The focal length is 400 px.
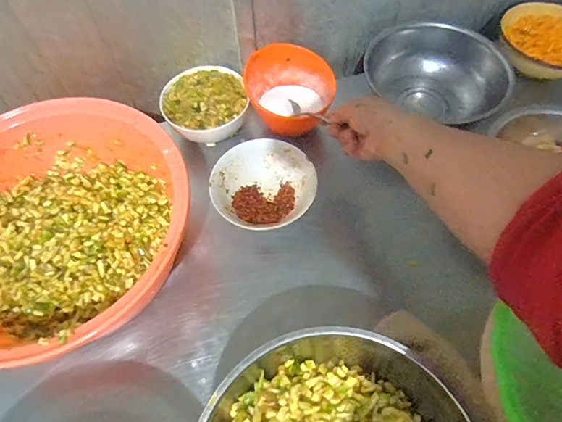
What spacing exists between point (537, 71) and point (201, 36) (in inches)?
22.10

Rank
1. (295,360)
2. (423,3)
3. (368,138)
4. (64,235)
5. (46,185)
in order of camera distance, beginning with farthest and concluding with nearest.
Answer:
1. (423,3)
2. (46,185)
3. (64,235)
4. (368,138)
5. (295,360)

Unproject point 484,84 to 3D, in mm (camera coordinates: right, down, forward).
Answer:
(338, -210, 670)

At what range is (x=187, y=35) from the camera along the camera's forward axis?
0.604 m

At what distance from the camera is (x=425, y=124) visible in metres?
0.418

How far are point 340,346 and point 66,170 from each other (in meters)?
0.468

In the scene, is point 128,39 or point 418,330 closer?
point 418,330

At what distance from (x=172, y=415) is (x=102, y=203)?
28.6 cm

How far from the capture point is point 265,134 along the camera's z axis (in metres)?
0.699

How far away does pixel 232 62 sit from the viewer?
2.161ft

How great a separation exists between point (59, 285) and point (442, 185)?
17.91 inches

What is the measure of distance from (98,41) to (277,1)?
0.263 meters

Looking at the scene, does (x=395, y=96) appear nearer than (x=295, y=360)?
No

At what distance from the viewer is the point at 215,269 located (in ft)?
1.814

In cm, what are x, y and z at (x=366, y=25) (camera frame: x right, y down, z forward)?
(14.4, -31.1, 68.0)

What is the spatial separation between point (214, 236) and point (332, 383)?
261 millimetres

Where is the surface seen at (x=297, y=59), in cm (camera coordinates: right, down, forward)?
(2.6, -23.7, 63.5)

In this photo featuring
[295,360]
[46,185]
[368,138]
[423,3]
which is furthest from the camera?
[423,3]

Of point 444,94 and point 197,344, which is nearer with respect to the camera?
point 197,344

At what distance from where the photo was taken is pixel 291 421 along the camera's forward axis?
1.226 feet

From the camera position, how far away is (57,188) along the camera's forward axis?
585 mm

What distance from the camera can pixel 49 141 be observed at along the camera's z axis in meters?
0.570

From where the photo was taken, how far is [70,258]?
512mm
